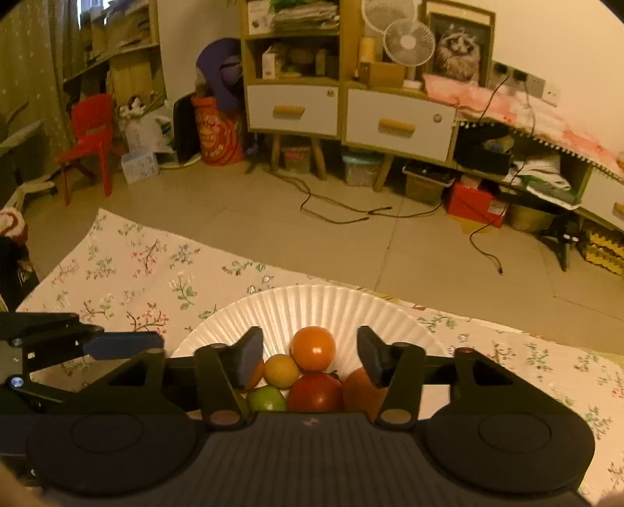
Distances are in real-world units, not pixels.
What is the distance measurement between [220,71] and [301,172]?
22.42 inches

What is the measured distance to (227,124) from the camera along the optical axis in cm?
115.2

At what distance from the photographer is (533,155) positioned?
73.1cm

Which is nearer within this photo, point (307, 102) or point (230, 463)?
point (230, 463)

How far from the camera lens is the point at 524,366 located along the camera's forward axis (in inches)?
7.96

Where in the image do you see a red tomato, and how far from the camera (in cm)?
[314, 391], 17.4 cm

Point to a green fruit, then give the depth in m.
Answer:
(267, 398), 0.177 m

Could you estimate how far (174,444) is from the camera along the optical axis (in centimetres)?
4.1

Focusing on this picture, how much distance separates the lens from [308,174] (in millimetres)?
1173

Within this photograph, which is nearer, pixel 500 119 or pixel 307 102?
pixel 500 119

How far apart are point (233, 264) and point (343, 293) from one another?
0.451 ft

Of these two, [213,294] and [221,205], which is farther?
[221,205]

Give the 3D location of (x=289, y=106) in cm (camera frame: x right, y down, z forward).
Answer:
(-7.2, -57.7, 93.8)

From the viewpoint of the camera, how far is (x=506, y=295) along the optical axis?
2.295 ft

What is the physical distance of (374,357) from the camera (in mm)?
103

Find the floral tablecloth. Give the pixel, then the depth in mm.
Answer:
[137, 272], 305 mm

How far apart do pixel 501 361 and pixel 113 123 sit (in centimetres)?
183.6

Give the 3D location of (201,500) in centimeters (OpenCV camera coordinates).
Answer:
(-1.6, 3.5, 3.1)

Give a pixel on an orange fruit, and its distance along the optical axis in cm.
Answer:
[313,347], 19.1 cm

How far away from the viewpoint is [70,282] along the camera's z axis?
0.959 ft

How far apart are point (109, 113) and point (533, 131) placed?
1896mm
